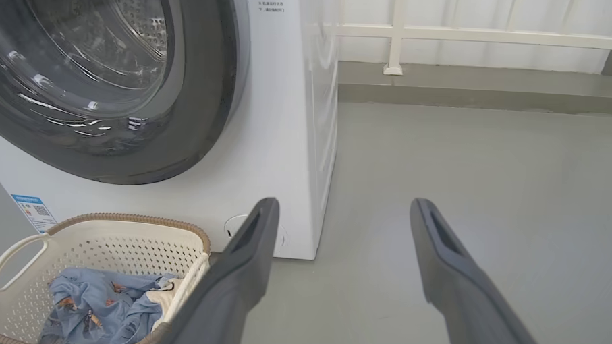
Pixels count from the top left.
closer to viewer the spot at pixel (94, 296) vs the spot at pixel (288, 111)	the spot at pixel (288, 111)
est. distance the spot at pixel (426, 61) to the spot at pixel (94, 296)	127.6 centimeters
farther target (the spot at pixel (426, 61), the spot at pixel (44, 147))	the spot at pixel (426, 61)
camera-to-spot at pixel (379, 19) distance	112.8 centimeters
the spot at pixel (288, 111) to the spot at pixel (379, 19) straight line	88.1 centimeters
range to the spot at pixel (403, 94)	116.2 centimeters
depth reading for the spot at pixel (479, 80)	118.0 centimeters
